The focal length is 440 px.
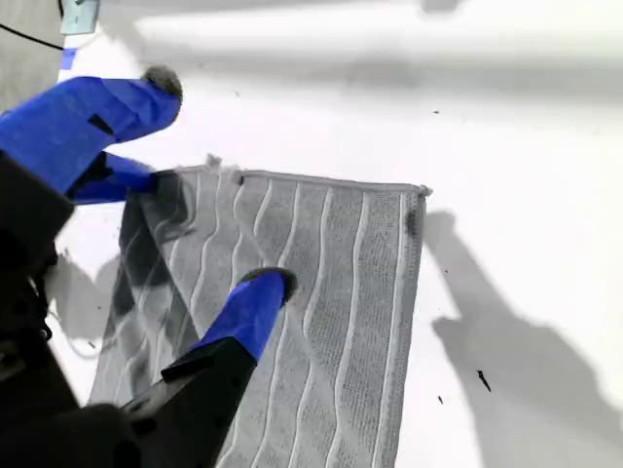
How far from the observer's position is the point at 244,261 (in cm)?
26.2

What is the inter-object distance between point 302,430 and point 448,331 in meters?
0.10

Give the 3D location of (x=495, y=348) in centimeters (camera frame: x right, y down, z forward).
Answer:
(7.4, 4.7, 18.0)

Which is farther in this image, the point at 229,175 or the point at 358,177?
the point at 229,175

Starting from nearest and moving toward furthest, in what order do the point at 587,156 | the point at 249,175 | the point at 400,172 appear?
the point at 587,156
the point at 400,172
the point at 249,175

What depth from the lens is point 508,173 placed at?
179 mm

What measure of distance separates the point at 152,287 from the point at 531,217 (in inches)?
9.95

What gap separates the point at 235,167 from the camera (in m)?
0.28

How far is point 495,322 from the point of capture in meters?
0.18

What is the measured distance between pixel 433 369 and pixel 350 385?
0.04m

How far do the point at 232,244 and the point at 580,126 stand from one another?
189 millimetres

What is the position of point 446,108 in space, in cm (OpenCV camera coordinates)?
(5.9, -5.6, 19.7)

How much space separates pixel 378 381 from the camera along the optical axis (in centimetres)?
21.0

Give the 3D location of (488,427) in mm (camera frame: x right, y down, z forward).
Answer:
(71, 79, 181)

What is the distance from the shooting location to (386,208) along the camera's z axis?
0.21 metres

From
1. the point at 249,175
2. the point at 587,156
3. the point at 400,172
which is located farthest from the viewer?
the point at 249,175

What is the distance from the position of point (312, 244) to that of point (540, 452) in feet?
0.44

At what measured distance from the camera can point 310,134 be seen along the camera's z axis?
24.5cm

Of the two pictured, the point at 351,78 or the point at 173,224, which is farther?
the point at 173,224

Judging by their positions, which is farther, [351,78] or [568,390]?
[351,78]

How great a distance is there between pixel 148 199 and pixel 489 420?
0.26m

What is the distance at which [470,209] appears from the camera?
188mm

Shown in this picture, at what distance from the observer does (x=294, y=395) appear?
0.768 feet
